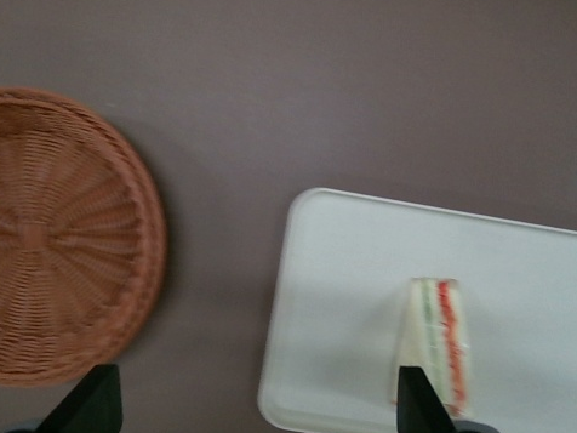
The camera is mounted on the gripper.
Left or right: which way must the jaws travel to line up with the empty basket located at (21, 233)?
left
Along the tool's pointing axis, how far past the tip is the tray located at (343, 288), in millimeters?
336
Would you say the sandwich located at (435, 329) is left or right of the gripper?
right
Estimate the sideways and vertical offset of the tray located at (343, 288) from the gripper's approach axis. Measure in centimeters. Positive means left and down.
-6.3, 7.7
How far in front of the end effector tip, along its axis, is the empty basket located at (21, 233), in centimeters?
33.5
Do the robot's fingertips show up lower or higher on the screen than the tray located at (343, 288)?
lower
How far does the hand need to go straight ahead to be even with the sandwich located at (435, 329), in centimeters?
28.7
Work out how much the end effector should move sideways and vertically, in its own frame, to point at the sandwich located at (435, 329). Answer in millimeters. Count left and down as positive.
-150, 104
